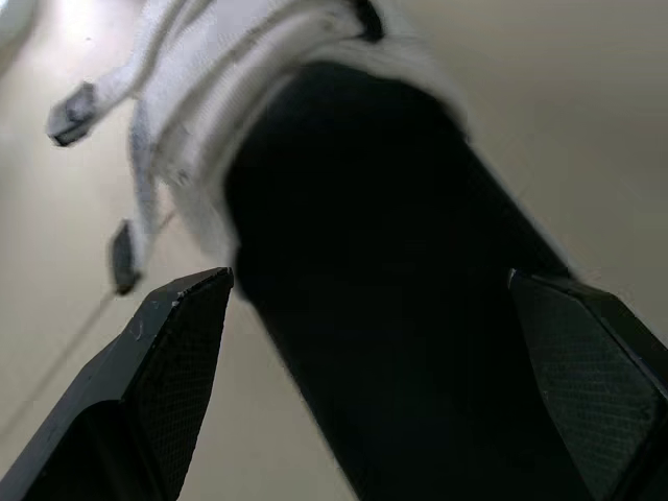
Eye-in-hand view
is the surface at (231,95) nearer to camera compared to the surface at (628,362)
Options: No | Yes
No
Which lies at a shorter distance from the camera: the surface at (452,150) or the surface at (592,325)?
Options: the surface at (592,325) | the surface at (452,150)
the surface at (592,325)
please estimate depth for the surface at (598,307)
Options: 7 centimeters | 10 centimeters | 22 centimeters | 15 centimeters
7 centimeters
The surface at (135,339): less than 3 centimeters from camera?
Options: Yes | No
No
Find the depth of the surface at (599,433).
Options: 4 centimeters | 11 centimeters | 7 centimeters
7 centimeters
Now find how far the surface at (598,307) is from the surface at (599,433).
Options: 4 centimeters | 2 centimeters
2 centimeters
